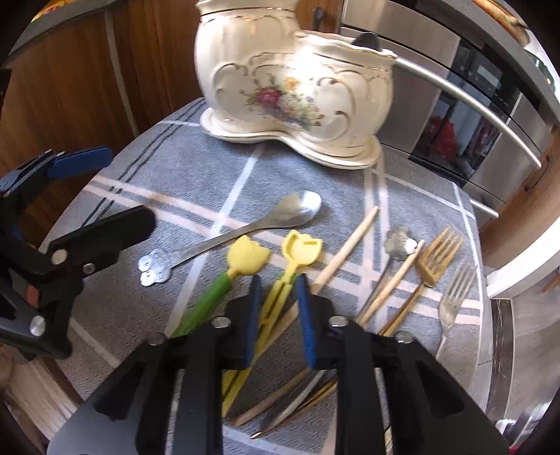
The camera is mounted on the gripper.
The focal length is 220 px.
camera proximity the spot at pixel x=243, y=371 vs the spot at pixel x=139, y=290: the spot at pixel x=243, y=371
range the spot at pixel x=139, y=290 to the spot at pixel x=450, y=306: 23.5 cm
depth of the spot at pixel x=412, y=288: 13.4 cm
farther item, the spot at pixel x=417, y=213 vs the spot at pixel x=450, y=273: the spot at pixel x=417, y=213
